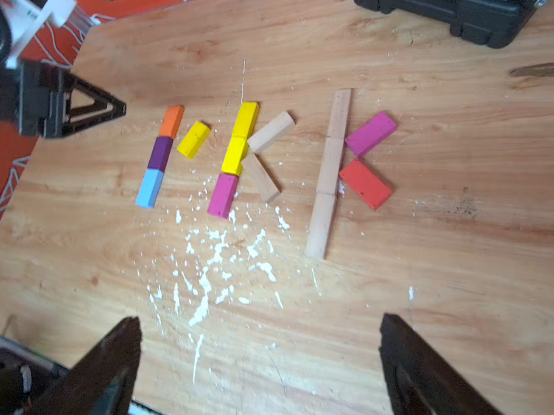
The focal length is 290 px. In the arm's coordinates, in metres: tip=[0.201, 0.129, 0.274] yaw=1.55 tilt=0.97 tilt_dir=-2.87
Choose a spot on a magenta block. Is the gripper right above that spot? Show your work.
Magenta block: at (381, 126)
Where the gripper would land: (353, 321)
Error right in the image ≈ 0.064 m
Error up in the image ≈ 0.214 m
Image right, in the arm's axes = (cos(yaw), sin(yaw)) = (cos(1.55), sin(1.55)) = (0.021, 1.000)
Image up, in the arm's axes = (-sin(yaw), cos(yaw)) = (-1.000, 0.021)
Move = error right × image right + error up × image up = 0.064 × (0.021, 1.000) + 0.214 × (-1.000, 0.021) = (-0.213, 0.068) m
Goal = tip + move = (0.201, 0.129) + (-0.213, 0.068) = (-0.012, 0.197) m
Distance to move = √((-0.213)² + 0.068²) = 0.224 m
Lined up (within 0.02 m)? 0.224 ≥ 0.02, so no
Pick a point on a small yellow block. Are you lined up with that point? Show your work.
Small yellow block: at (191, 142)
Where the gripper would land: (353, 321)
Error right in the image ≈ -0.234 m
Error up in the image ≈ 0.253 m
Image right, in the arm's axes = (cos(yaw), sin(yaw)) = (cos(1.55), sin(1.55)) = (0.021, 1.000)
Image up, in the arm's axes = (-sin(yaw), cos(yaw)) = (-1.000, 0.021)
Move = error right × image right + error up × image up = -0.234 × (0.021, 1.000) + 0.253 × (-1.000, 0.021) = (-0.258, -0.229) m
Goal = tip + move = (0.201, 0.129) + (-0.258, -0.229) = (-0.057, -0.100) m
Distance to move = √((-0.258)² + (-0.229)²) = 0.345 m
Lined up (within 0.02 m)? 0.345 ≥ 0.02, so no
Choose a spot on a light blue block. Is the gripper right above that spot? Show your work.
Light blue block: at (152, 179)
Where the gripper would land: (353, 321)
Error right in the image ≈ -0.307 m
Error up in the image ≈ 0.200 m
Image right, in the arm's axes = (cos(yaw), sin(yaw)) = (cos(1.55), sin(1.55)) = (0.021, 1.000)
Image up, in the arm's axes = (-sin(yaw), cos(yaw)) = (-1.000, 0.021)
Move = error right × image right + error up × image up = -0.307 × (0.021, 1.000) + 0.200 × (-1.000, 0.021) = (-0.206, -0.303) m
Goal = tip + move = (0.201, 0.129) + (-0.206, -0.303) = (-0.005, -0.174) m
Distance to move = √((-0.206)² + (-0.303)²) = 0.366 m
Lined up (within 0.02 m)? 0.366 ≥ 0.02, so no
